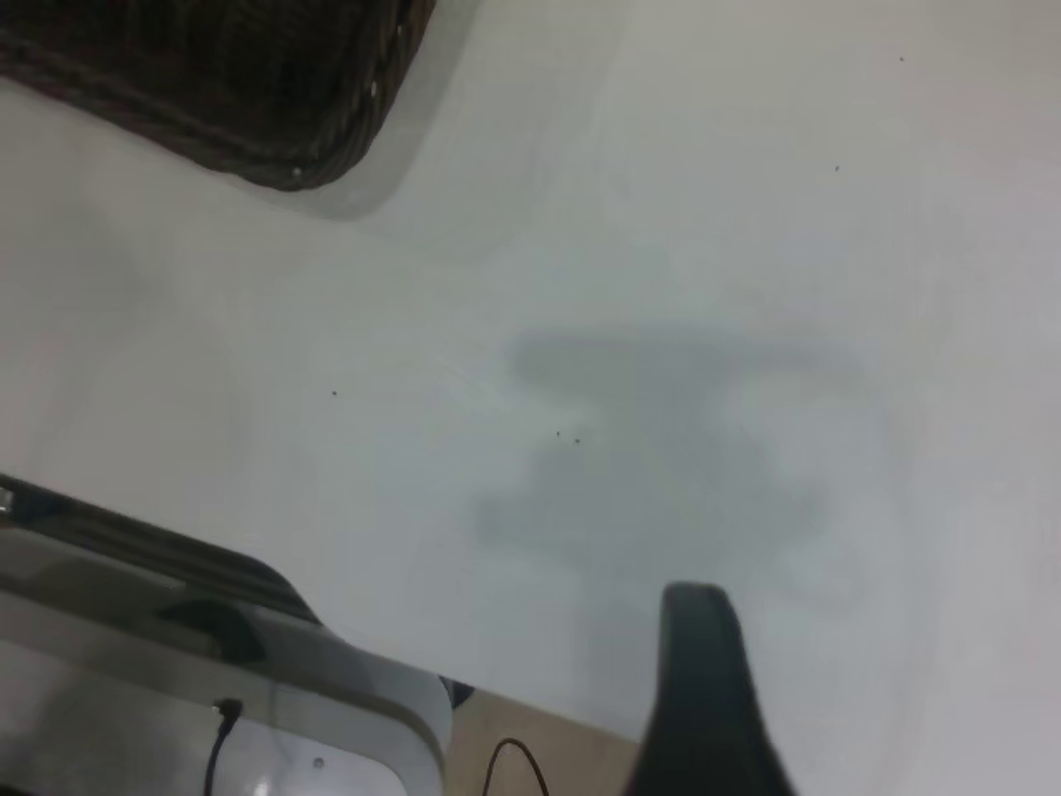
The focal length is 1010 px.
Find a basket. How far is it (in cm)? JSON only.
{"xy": [271, 92], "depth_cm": 44.2}
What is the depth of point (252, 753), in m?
0.801
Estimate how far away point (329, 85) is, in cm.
44.3
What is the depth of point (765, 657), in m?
0.490
